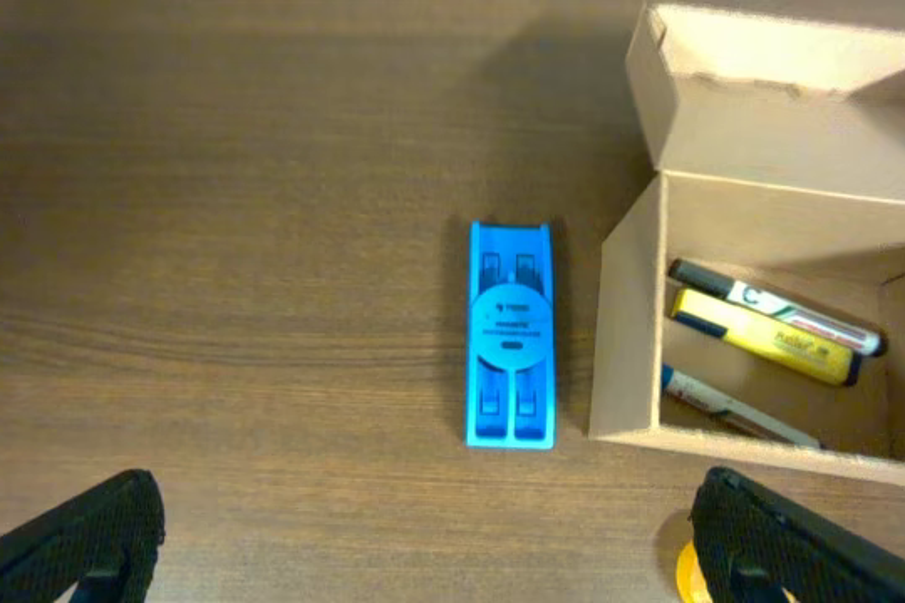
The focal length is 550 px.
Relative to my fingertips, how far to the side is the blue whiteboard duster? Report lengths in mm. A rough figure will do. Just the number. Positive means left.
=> -49
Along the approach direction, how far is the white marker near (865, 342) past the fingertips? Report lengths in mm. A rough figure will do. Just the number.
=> 229
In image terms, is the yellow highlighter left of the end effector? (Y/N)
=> N
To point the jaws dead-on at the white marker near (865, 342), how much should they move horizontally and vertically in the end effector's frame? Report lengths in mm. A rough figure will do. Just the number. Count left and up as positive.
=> [-277, -102]
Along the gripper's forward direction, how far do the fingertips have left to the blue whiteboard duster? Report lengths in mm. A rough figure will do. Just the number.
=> 231
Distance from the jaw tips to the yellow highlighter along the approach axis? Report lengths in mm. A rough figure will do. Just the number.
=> 230
